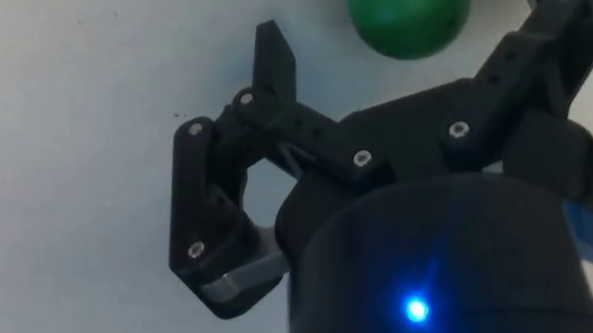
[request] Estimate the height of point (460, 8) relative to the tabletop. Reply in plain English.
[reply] Its height is 3.5 centimetres.
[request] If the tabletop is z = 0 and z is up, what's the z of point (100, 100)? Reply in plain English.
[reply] It's 0.0 centimetres up.
